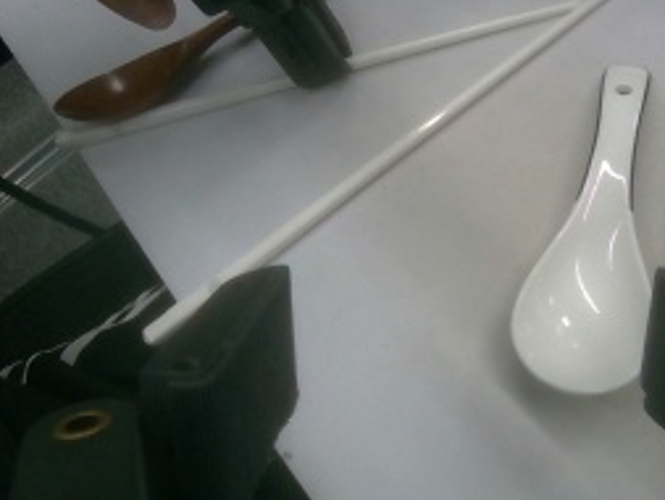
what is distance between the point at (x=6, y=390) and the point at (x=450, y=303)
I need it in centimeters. 20.1 cm
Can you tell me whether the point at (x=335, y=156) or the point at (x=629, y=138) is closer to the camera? the point at (x=629, y=138)
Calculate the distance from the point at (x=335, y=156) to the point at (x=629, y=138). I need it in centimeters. 11.5 cm
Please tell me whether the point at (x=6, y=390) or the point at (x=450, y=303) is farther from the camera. the point at (x=6, y=390)
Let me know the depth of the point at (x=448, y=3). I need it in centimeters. 25.7 cm
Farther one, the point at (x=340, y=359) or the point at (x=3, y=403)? the point at (x=3, y=403)
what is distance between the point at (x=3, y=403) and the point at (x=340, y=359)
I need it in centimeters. 15.3 cm
